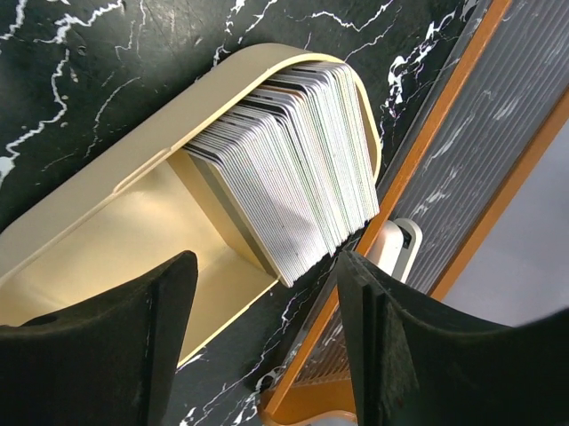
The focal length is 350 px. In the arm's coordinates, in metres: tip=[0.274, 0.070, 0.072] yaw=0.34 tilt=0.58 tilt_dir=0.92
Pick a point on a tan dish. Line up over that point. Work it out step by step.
Tan dish: pixel (140, 206)
Going straight down, the gripper lands at: (259, 247)
Offset right in the image ≈ -0.039 m
Offset up in the image ≈ 0.005 m
Image right, in the arm's axes = (cos(yaw), sin(yaw)) = (cos(0.34), sin(0.34)) = (0.943, 0.333)
Image up, in the arm's axes = (-sin(yaw), cos(yaw)) = (-0.333, 0.943)
Move = offset right × image right + offset up × image up = -0.039 × (0.943, 0.333) + 0.005 × (-0.333, 0.943) = (-0.038, -0.008) m
New position = tip + move = (0.274, 0.070) + (-0.038, -0.008) = (0.236, 0.062) m
Length of the move = √((-0.038)² + (-0.008)²) = 0.039 m
Lined up before the move (within 0.02 m)? 0.039 ≥ 0.02, so no
